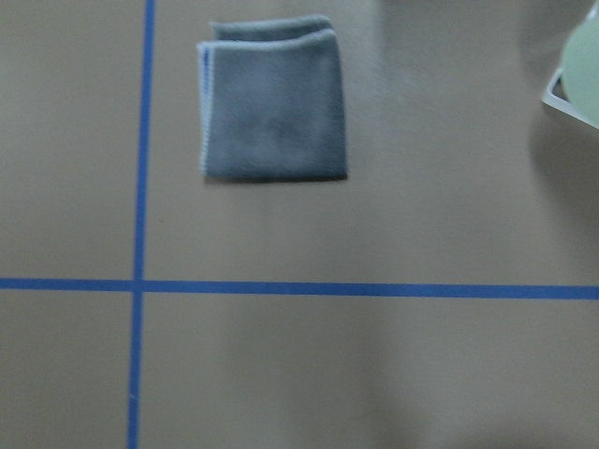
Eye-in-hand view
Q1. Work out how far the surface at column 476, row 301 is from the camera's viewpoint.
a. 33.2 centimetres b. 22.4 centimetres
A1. a

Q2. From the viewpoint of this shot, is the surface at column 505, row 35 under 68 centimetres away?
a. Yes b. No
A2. a

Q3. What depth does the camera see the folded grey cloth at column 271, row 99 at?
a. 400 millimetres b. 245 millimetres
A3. a

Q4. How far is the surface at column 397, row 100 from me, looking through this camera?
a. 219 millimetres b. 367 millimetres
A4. b

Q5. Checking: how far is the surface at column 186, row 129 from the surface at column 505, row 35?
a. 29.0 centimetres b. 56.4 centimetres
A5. a

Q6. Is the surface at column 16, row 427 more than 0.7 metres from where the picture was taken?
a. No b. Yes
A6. a

